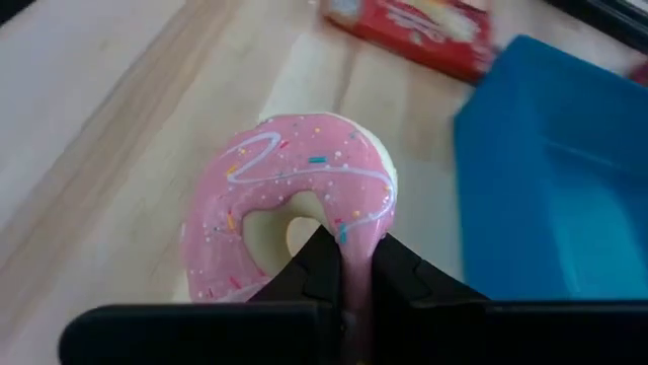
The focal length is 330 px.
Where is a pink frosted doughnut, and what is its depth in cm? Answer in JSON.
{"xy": [305, 166], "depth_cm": 8.6}
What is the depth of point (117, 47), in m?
0.186
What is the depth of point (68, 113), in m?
0.160
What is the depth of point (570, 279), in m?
0.124
